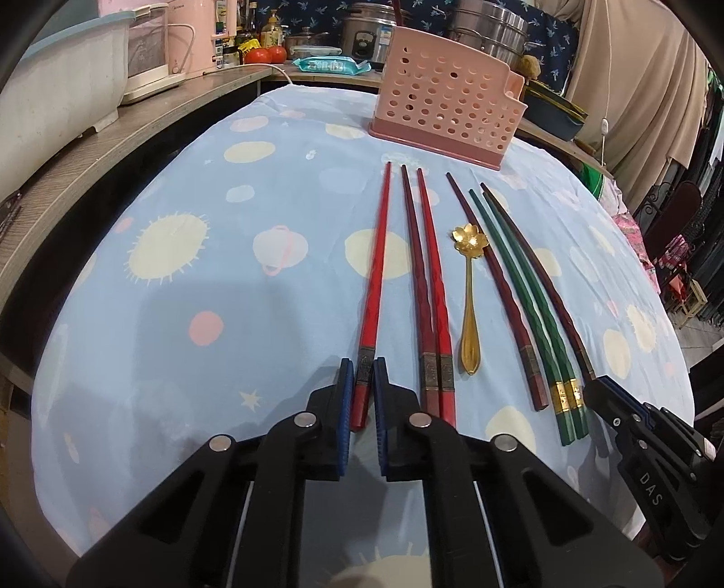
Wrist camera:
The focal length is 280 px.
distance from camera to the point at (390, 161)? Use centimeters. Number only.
26.0

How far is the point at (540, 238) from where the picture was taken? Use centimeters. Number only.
23.0

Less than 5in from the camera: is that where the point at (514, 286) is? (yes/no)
No

